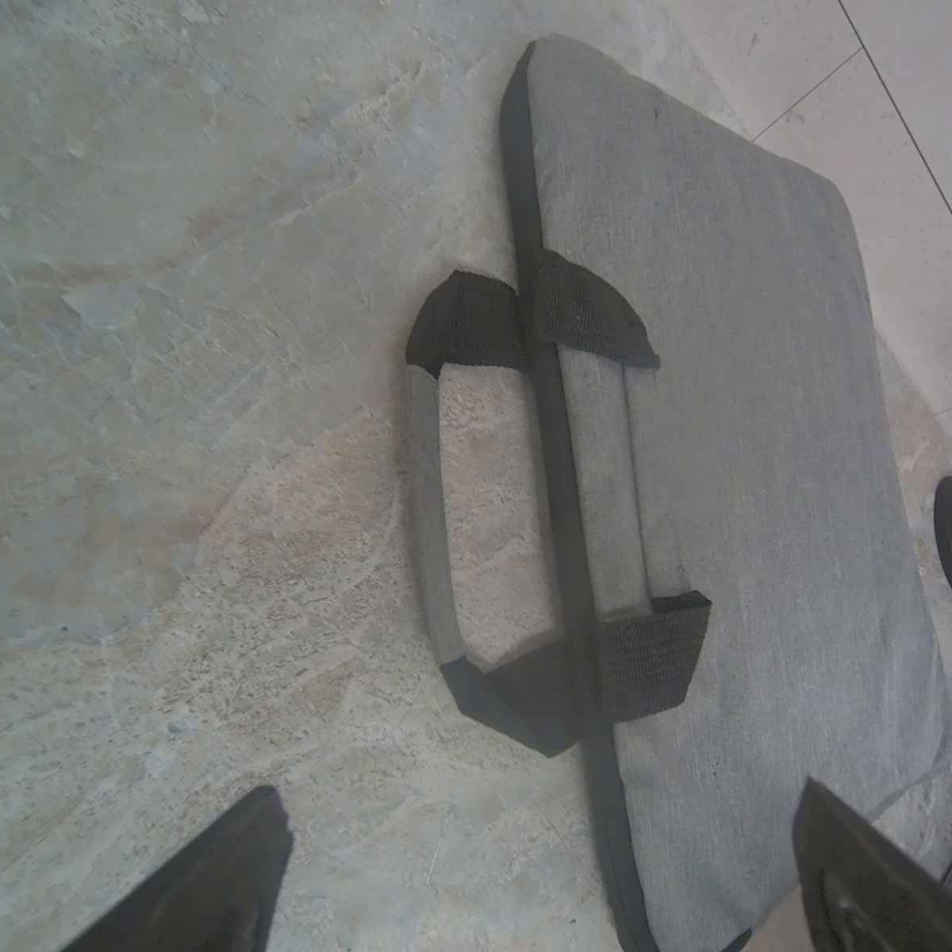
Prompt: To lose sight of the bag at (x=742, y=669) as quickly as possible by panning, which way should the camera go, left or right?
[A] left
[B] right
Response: A

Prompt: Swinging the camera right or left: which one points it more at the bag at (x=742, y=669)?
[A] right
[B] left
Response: A

